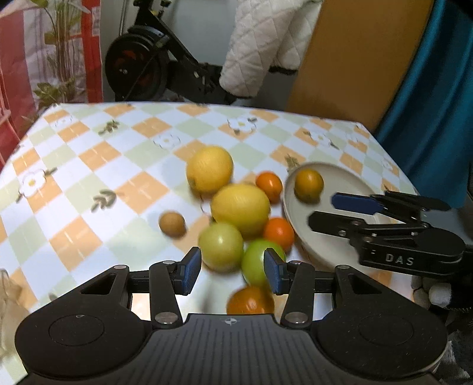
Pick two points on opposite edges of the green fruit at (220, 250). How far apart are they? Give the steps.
Actual size ≈ 4.8 cm
Edge pixels: (220, 223), (220, 272)
Apparent size = 272 − 223 = 49 px
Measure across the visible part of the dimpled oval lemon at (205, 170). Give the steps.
Actual size ≈ 6.1 cm
Edge pixels: (187, 180), (231, 158)
Apparent size = √((231 − 187)² + (180 − 158)²) = 49 px
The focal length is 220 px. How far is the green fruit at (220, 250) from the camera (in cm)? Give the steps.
Distance from the camera = focal length × actual size ÷ apparent size = 220 × 4.8 ÷ 49 = 21.6 cm
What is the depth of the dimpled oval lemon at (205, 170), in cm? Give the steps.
Distance from the camera = focal length × actual size ÷ apparent size = 220 × 6.1 ÷ 49 = 27.4 cm
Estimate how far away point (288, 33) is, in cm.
61.1
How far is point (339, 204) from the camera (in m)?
0.23
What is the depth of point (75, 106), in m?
0.38
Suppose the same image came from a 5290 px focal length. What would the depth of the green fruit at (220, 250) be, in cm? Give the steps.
Distance from the camera = focal length × actual size ÷ apparent size = 5290 × 4.8 ÷ 49 = 518.2 cm
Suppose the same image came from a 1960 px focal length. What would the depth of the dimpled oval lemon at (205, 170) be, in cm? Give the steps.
Distance from the camera = focal length × actual size ÷ apparent size = 1960 × 6.1 ÷ 49 = 244.0 cm
